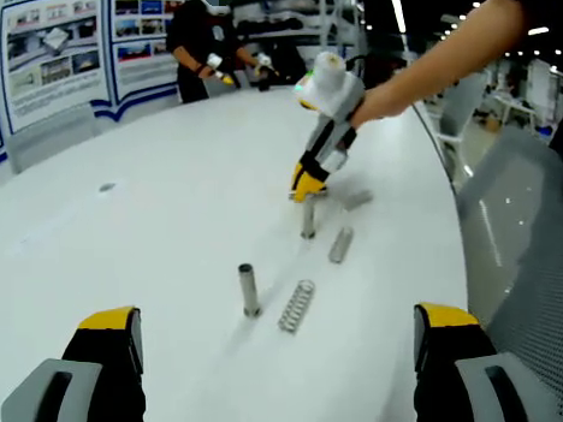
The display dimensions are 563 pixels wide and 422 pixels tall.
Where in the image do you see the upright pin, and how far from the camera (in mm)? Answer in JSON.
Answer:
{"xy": [249, 290], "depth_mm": 194}

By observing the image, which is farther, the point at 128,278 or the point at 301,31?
the point at 301,31

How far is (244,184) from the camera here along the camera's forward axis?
0.420m

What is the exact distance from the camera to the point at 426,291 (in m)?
0.223

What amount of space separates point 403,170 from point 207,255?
1.293 ft

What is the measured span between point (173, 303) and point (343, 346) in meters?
0.159

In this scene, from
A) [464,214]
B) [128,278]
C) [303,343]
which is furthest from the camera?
[464,214]

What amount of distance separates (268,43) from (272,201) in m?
2.773

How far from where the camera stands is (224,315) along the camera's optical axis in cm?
21.3

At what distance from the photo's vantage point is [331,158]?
0.316 metres

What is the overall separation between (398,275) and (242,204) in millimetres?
232

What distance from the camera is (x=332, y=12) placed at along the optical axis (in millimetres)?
2252

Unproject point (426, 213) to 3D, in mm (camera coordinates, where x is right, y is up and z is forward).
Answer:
(215, -7, 335)

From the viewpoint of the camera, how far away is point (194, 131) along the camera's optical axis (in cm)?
71.3

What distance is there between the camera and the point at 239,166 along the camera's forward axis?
479 millimetres

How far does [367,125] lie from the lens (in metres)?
0.736

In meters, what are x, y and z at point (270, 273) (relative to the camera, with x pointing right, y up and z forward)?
(-0.011, -0.065, 0.258)

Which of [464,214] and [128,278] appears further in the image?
[464,214]
